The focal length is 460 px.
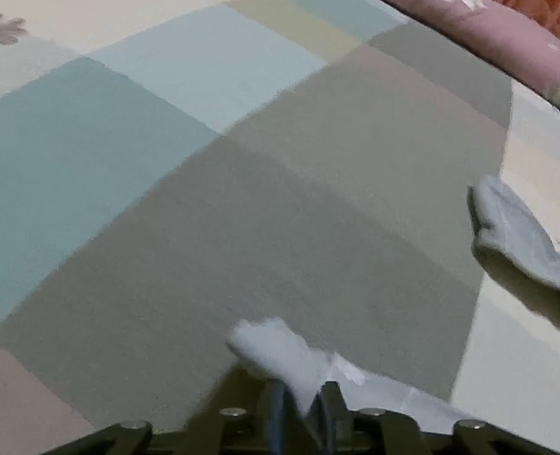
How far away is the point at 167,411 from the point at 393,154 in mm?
316

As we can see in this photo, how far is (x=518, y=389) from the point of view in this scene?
27.6cm

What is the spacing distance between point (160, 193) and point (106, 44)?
0.753 feet

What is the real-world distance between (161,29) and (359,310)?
38.3 cm

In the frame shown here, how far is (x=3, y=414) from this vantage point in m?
0.177

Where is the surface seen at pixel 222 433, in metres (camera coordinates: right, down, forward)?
(-0.013, 0.044, 0.090)

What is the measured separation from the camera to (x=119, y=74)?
1.280 feet

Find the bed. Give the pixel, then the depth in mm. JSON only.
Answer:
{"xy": [61, 164], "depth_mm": 295}

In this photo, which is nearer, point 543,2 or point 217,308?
point 217,308

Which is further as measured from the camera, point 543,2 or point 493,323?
point 543,2

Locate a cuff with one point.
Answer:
(272, 348)

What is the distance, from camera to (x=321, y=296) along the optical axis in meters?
0.282

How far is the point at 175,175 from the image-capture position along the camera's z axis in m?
0.318

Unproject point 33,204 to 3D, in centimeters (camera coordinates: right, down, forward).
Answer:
(-15.9, -1.9, 26.5)

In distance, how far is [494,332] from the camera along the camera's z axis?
30.5 cm

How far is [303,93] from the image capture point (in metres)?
0.454

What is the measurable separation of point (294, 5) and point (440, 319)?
552 mm

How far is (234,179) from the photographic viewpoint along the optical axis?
0.333 m
